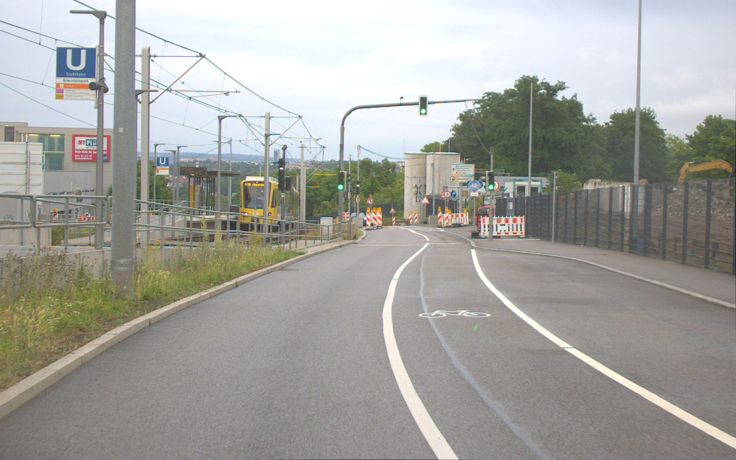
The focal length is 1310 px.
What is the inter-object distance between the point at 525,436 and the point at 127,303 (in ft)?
31.9

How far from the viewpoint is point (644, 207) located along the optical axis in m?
40.0

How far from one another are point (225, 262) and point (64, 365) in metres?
15.5

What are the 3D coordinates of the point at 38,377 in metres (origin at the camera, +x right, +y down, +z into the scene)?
(-2.79, 1.28, 11.17)

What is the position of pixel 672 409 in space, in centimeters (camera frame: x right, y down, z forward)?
(227, 135, 974)

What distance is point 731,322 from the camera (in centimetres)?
1723

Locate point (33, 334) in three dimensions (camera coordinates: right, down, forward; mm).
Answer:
(-3316, 1087, 13108)

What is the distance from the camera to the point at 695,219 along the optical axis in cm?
3301

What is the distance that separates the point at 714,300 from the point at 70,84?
1147 cm

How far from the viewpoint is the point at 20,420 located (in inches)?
371

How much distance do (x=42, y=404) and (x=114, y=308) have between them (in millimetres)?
6931

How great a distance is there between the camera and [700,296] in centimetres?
2189

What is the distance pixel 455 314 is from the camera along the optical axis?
18.6m

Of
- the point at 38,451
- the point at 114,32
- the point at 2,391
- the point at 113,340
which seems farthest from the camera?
the point at 114,32

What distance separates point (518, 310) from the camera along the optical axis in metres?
19.0

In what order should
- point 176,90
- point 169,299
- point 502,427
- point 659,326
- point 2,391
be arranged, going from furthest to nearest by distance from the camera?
1. point 176,90
2. point 169,299
3. point 659,326
4. point 2,391
5. point 502,427

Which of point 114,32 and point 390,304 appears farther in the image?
point 114,32

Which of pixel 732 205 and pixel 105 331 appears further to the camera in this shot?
pixel 732 205

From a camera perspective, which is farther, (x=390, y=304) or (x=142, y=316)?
(x=390, y=304)

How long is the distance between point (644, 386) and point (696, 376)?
2.89 ft

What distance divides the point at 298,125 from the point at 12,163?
21.1m

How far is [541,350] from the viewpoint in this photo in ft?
45.0

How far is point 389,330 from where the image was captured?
16.1m
